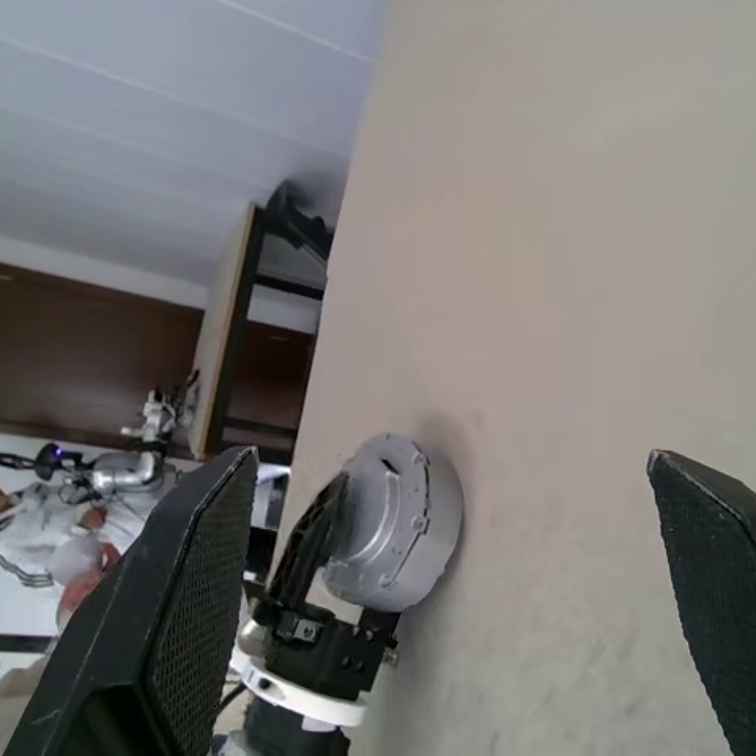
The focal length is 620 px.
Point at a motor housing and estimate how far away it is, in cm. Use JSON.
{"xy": [394, 518], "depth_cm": 30.7}
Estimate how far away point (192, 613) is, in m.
0.072
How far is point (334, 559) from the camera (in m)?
0.314
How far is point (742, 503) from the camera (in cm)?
8.0
